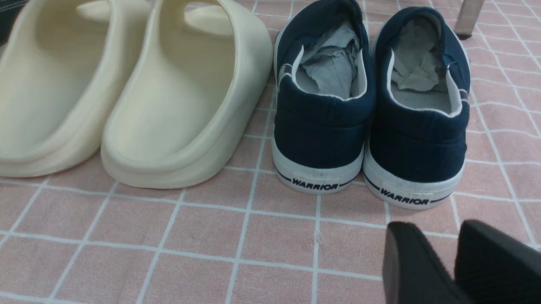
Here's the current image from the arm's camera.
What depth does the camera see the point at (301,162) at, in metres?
I'd say 0.267 metres.

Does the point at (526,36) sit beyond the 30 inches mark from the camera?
No

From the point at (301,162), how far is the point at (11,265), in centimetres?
It comes to 18.5 centimetres.

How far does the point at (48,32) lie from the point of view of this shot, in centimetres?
Somewhere near 36.1 centimetres.

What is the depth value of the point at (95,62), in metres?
I'd say 0.370 metres.

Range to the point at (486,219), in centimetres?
It's about 27.4 centimetres away.

